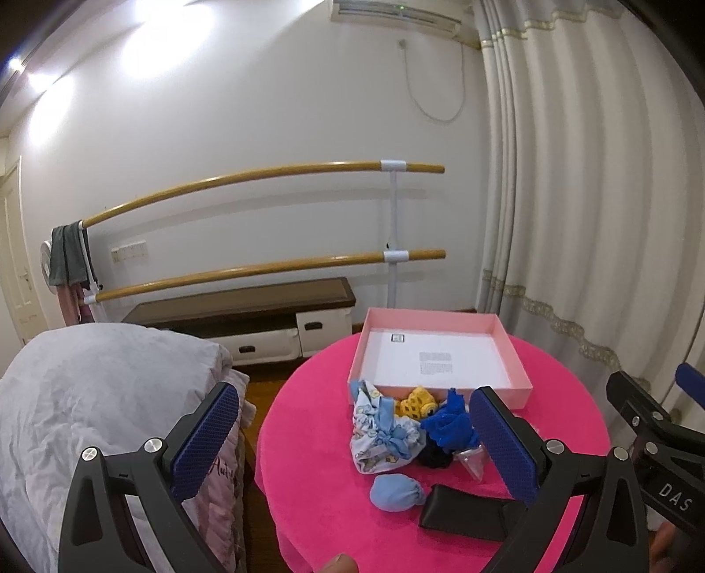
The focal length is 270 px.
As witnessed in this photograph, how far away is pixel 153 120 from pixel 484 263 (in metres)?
2.703

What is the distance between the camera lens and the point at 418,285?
2.376 metres

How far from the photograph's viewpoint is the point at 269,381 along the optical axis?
1.955 m

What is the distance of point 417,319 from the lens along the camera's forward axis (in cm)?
77.2

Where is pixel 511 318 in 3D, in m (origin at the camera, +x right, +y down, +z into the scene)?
(1.244, 0.088, 1.905)

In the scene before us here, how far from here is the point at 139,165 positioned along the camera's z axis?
135.1 cm

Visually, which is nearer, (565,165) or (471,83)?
(565,165)

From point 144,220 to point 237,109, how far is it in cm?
102.6

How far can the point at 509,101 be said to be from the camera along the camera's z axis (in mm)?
1260

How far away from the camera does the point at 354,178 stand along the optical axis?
184.1cm

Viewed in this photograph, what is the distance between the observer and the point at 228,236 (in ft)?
6.009

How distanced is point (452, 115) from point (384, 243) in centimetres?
122.1

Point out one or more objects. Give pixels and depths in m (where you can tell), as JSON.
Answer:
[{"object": "light blue ball", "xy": [394, 492]}, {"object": "pale blue printed pouch", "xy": [383, 436]}, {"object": "bright blue cloth", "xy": [451, 423]}, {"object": "empty pink box", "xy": [440, 352]}, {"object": "low dark bench", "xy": [247, 303], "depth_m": 1.973}, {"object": "black pouch", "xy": [463, 513]}]

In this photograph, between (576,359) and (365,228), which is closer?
(576,359)

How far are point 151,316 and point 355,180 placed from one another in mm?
1860

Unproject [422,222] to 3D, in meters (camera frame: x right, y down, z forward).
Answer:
(0.580, -0.669, 2.116)

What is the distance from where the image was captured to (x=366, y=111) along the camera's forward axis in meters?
1.608

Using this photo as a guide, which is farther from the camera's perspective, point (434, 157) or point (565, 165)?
point (434, 157)
